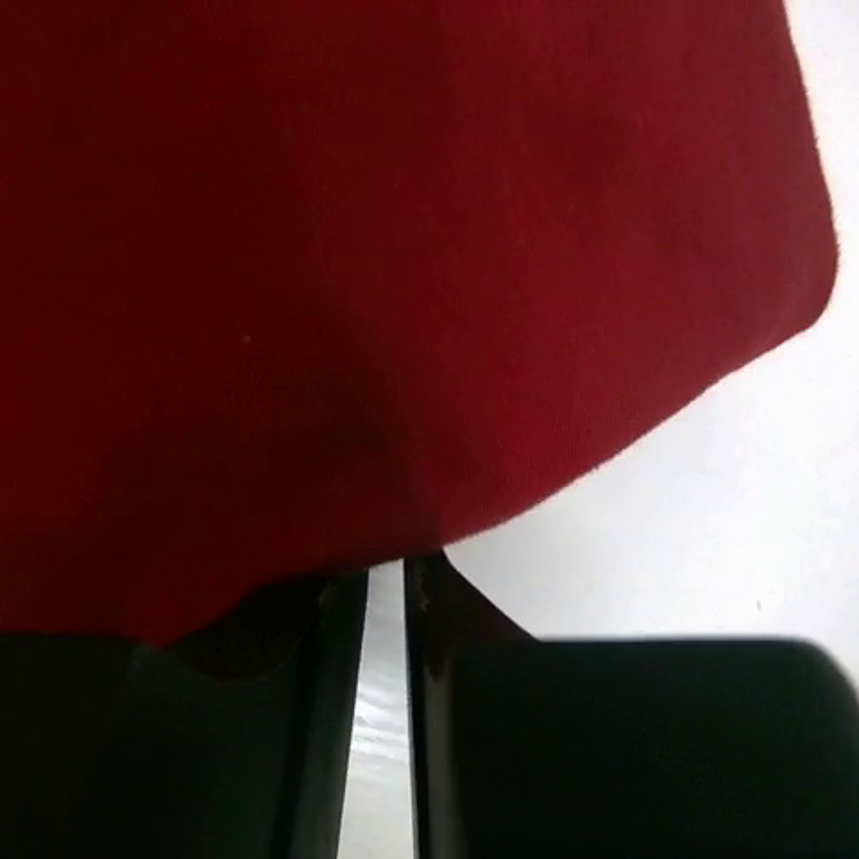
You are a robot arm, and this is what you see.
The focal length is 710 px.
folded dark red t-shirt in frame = 1
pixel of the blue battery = No blue battery visible
